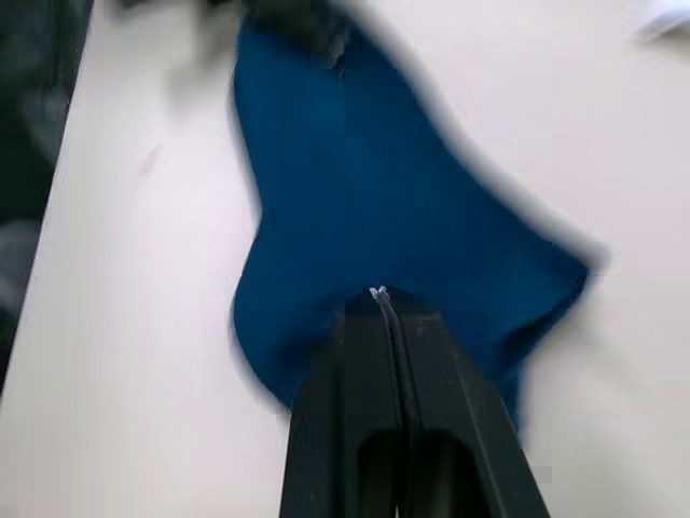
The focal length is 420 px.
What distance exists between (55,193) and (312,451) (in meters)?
0.18

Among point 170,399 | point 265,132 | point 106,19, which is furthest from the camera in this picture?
point 106,19

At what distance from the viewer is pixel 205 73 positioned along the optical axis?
0.22 meters

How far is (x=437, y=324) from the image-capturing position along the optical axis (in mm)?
73

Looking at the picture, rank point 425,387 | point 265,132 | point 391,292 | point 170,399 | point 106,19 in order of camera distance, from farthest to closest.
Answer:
point 106,19
point 265,132
point 170,399
point 391,292
point 425,387

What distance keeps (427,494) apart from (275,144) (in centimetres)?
13.8

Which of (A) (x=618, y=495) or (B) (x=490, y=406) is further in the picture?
(A) (x=618, y=495)

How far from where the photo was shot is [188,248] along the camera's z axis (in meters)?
0.15

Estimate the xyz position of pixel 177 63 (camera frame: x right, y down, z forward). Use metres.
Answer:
(-0.091, -0.106, 0.229)

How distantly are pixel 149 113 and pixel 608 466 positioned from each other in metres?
0.23

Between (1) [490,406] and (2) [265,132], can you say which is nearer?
(1) [490,406]

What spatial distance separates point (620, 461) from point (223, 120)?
19.2 centimetres

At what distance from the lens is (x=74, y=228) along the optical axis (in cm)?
16.5

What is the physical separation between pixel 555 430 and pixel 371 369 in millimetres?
71

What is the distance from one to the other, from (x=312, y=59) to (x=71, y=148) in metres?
0.12

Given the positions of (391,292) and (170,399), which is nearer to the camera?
(391,292)

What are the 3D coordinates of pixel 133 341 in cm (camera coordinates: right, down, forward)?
(-6.8, 2.7, 13.5)

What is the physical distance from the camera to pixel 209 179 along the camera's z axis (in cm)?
17.4

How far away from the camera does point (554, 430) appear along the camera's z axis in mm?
107

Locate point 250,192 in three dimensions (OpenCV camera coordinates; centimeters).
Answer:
(-3.6, -2.5, 16.5)

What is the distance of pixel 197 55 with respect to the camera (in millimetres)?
230

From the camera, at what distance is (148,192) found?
0.569ft

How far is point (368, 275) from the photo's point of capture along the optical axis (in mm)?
115
